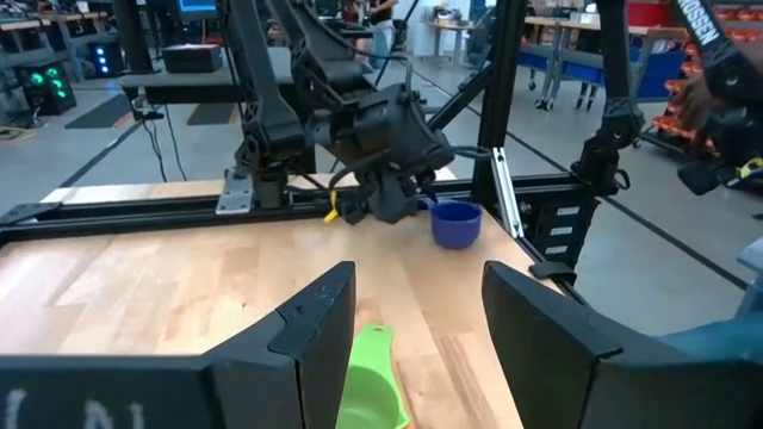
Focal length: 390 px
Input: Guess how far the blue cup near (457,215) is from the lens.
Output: 59.0 cm
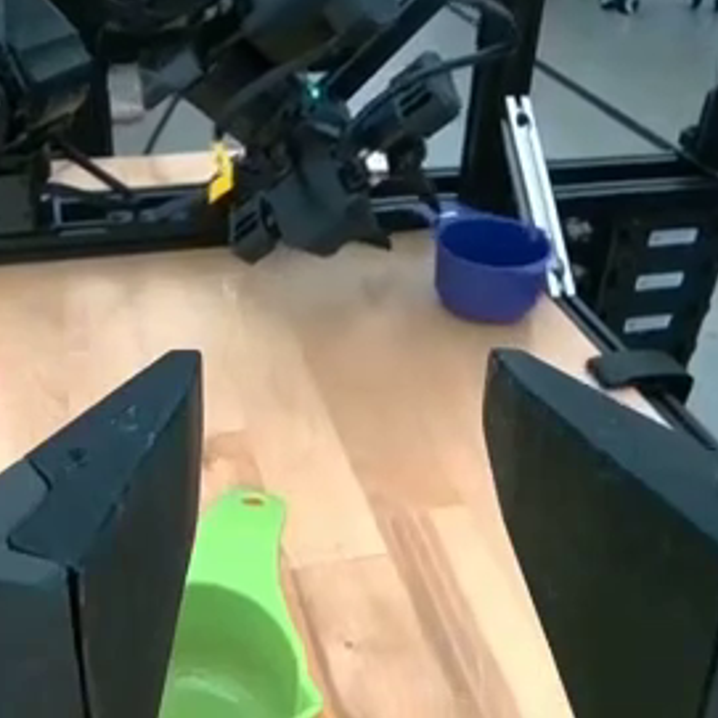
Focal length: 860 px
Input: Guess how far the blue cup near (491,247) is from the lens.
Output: 59.8 cm
